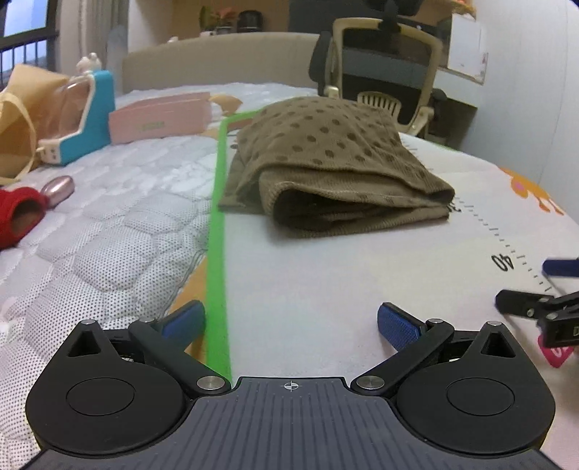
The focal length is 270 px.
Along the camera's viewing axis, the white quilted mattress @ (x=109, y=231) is 205 mm out.
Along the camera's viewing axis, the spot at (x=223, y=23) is 1293 mm out.
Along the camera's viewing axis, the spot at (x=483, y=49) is 965 mm out.
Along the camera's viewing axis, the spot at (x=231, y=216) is 230 mm out.
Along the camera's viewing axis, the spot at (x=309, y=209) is 207 mm out.
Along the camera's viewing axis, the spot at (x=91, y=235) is 197 mm out.
